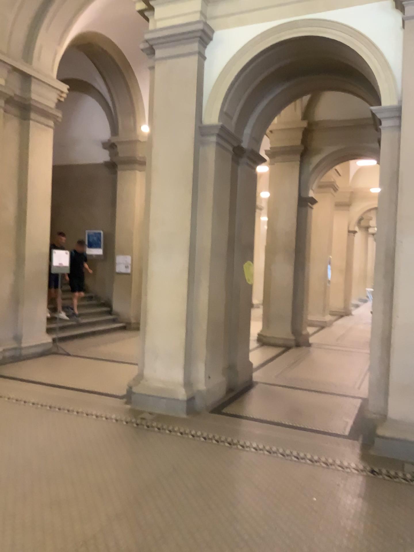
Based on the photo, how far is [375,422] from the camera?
432cm

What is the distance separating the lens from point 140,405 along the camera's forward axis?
4949 millimetres

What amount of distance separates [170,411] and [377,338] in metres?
2.23

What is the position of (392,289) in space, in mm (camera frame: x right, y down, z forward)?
(1759, 179, 4367)

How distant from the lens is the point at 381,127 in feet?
14.6

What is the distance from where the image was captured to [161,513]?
300 centimetres

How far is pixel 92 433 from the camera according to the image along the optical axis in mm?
4266

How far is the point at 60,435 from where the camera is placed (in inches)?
164

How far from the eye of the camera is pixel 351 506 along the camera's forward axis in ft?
10.4

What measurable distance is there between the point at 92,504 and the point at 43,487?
45cm

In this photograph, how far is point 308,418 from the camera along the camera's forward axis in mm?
4895

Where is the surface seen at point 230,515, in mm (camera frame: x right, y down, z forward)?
(160, 1600, 3016)

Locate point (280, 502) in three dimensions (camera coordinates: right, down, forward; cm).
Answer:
(51, 161, 320)

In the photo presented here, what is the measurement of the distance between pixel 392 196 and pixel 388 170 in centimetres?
26

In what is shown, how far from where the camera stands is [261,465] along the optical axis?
3.77 meters
